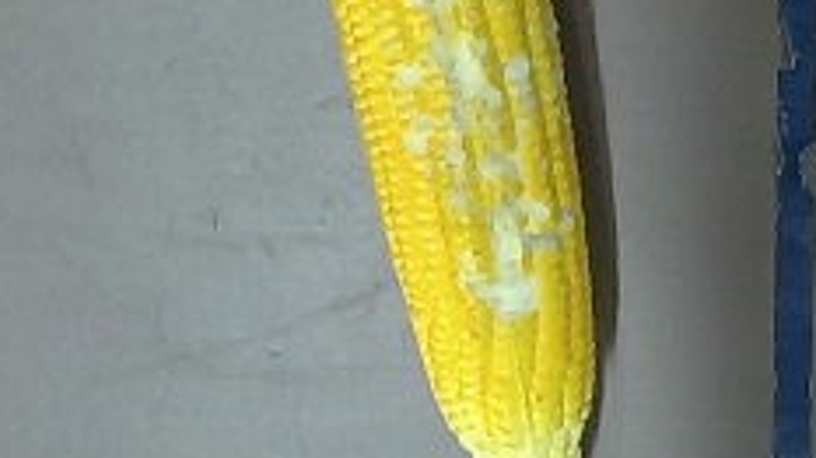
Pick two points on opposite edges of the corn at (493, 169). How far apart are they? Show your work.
Actual span ≈ 4.8 cm
Edges: (375, 193), (574, 153)
Span in pixels = √((574 − 375)² + (193 − 153)²) = 203 px
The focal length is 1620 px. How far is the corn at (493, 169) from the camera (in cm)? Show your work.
Distance = focal length × actual span ÷ span in pixels = 1620 × 4.8 ÷ 203 = 38.3 cm
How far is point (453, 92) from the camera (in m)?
0.367
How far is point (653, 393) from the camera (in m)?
0.430
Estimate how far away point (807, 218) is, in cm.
41.8
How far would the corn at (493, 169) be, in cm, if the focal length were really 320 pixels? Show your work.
Distance = focal length × actual span ÷ span in pixels = 320 × 4.8 ÷ 203 = 7.6 cm
